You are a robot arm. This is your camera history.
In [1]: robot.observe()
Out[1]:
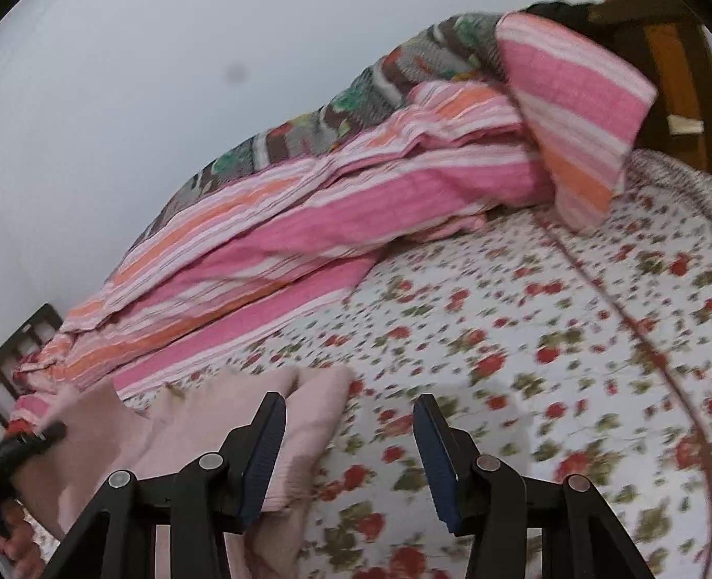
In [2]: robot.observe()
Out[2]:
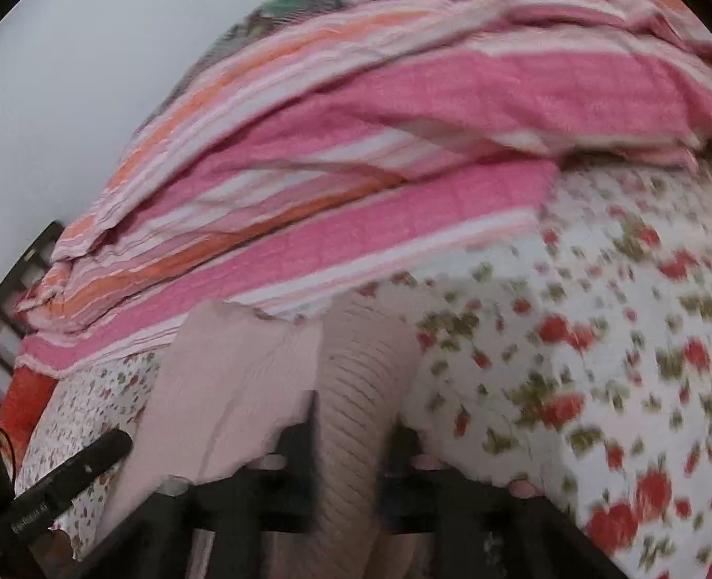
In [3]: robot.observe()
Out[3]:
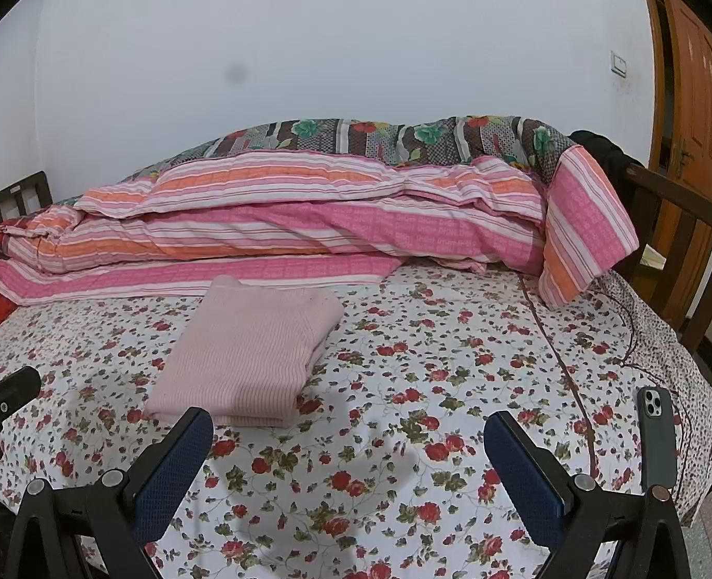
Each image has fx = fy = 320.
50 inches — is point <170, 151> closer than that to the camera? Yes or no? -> Yes.
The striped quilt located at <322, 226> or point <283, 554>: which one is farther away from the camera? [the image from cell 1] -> The farther one is the striped quilt located at <322, 226>.
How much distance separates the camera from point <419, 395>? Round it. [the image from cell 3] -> It's roughly 13 inches from the lens.
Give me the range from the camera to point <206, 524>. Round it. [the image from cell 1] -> About 2 inches from the camera.
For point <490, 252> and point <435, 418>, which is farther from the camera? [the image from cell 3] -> That's point <490, 252>.
